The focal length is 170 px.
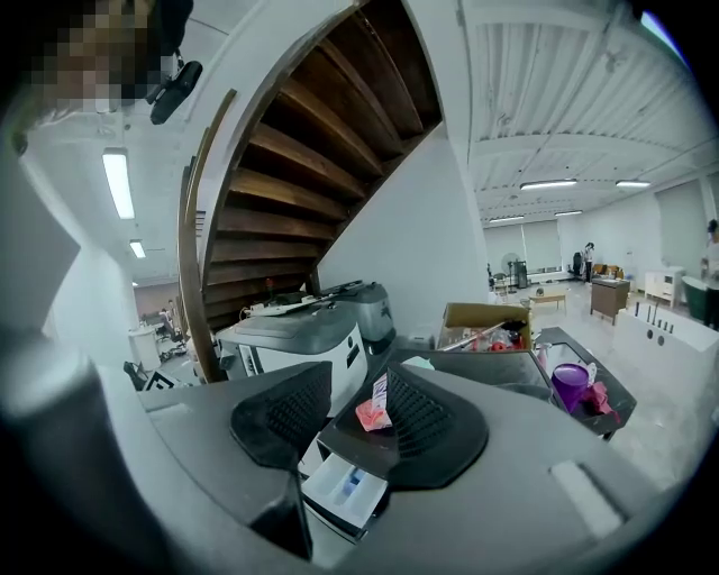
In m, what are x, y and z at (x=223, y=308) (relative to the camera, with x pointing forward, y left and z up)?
(1.469, 1.416, -0.274)

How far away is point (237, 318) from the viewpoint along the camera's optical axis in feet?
5.50

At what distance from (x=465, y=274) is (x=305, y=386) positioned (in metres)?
1.59

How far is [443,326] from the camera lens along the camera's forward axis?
1055mm

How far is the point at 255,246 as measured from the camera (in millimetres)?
1262

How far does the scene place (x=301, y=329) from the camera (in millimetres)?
591

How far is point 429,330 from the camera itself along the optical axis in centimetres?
125.0

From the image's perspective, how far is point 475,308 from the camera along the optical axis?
0.94 m

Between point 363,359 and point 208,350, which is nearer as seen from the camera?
point 363,359

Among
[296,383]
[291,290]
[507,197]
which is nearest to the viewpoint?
[296,383]

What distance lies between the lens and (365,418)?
36.7 cm

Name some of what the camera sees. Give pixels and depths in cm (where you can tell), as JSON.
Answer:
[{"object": "drawer", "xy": [346, 489]}, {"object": "wooden staircase", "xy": [303, 169], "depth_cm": 92.2}]

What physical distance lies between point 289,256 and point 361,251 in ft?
2.34

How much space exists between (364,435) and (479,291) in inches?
57.78

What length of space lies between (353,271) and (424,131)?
5.020 ft

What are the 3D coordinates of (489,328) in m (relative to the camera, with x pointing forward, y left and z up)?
(0.879, -0.802, -0.289)

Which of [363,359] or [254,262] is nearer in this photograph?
[363,359]

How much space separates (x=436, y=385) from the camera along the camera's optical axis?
0.225 ft
